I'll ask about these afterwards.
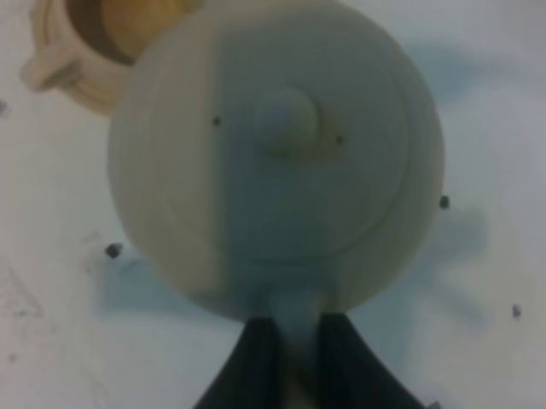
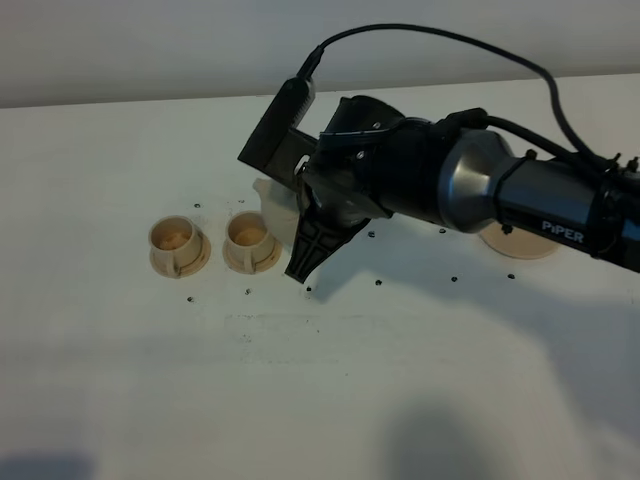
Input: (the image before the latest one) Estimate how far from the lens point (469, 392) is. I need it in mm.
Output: ~278 millimetres
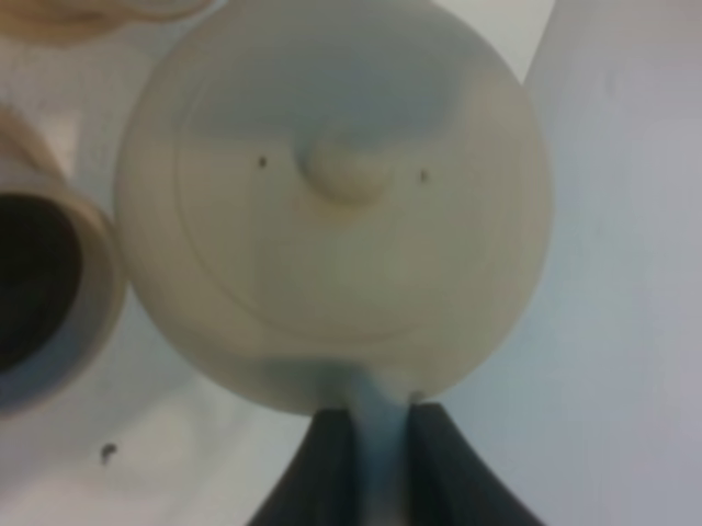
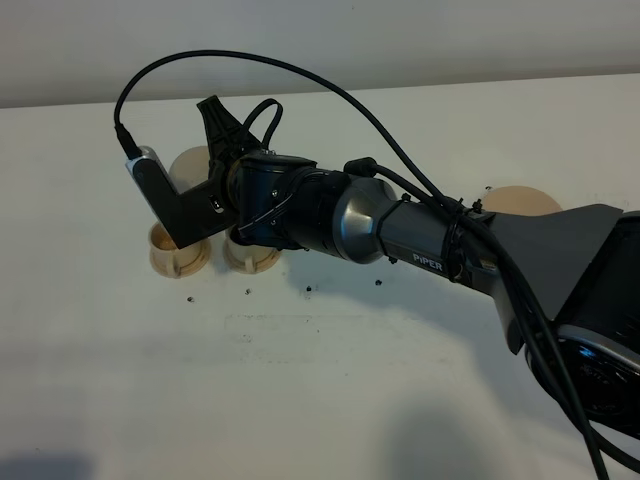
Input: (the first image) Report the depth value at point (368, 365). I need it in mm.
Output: ~92 millimetres
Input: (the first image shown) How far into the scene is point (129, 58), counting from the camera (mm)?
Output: ~195 millimetres
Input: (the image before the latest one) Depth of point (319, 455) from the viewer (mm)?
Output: ~97 millimetres
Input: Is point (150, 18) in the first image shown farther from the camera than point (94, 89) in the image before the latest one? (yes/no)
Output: yes
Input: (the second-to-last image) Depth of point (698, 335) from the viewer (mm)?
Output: ~347 millimetres
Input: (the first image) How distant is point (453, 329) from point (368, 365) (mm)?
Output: ~204 millimetres
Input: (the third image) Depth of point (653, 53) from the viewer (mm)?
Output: ~369 millimetres
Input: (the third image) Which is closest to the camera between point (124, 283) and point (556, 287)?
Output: point (124, 283)
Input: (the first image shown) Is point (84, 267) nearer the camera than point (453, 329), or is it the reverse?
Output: point (84, 267)
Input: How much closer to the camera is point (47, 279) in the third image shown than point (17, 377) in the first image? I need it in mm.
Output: 48 millimetres
